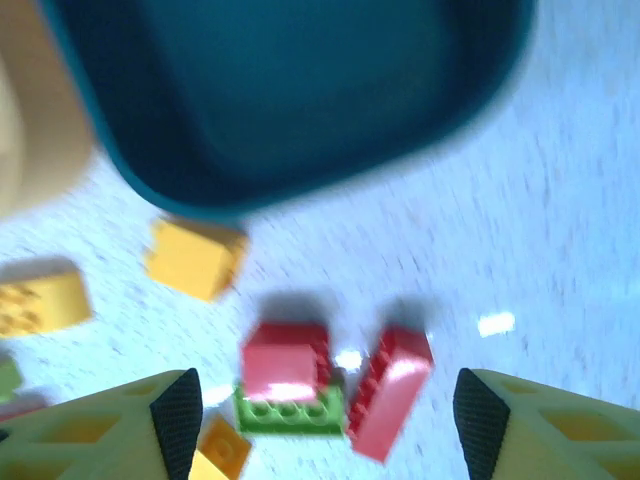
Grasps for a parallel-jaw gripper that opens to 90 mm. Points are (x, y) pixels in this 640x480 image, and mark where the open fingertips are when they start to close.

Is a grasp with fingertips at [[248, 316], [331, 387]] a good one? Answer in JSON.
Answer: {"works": true}

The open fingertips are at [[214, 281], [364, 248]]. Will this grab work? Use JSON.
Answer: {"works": false, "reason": "misses"}

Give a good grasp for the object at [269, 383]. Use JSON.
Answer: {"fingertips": [[221, 363], [364, 338]]}

